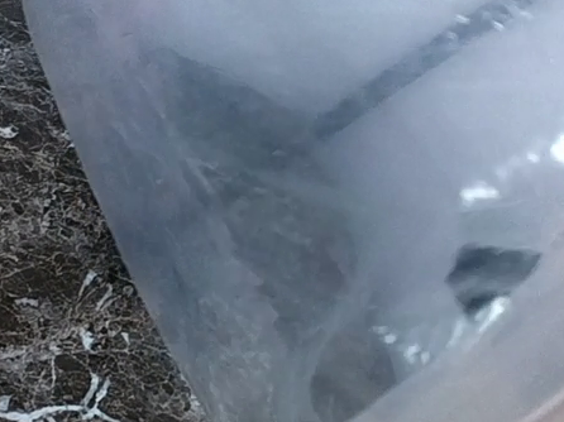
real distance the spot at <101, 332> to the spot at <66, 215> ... 0.089 m.
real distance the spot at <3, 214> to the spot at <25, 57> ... 0.155 m.
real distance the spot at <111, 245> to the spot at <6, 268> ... 0.086 m.
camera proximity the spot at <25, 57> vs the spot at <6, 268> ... The spot at <6, 268>.
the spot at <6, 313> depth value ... 0.224 m.
